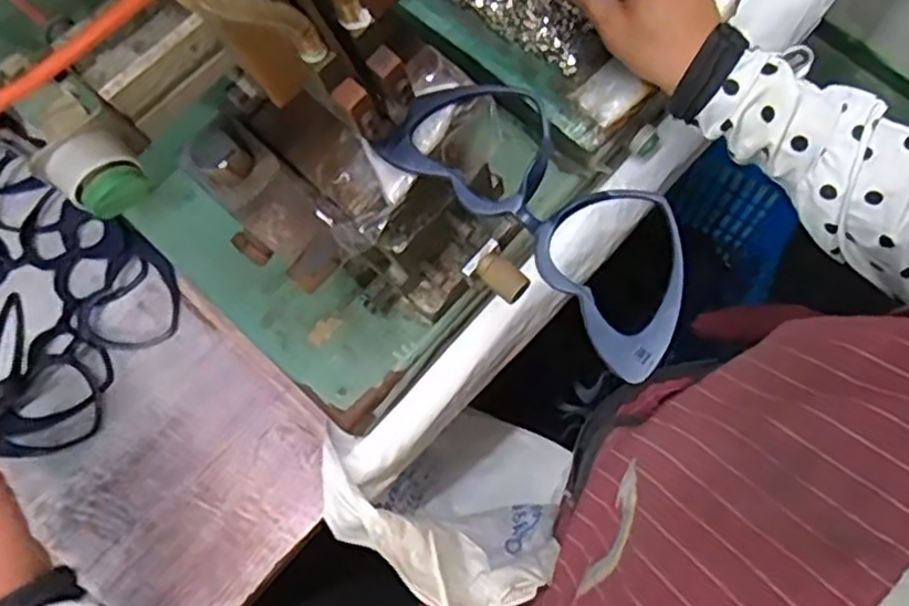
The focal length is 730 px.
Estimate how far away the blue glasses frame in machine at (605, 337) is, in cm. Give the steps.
Opposite edges: (418, 95), (674, 337)
Physical span ≈ 14.0 cm
Span in pixels = √((674 - 418)² + (337 - 95)²) = 352 px
Depth = focal length · physical span / span in pixels = 730 · 14.0 / 352 = 29.0 cm
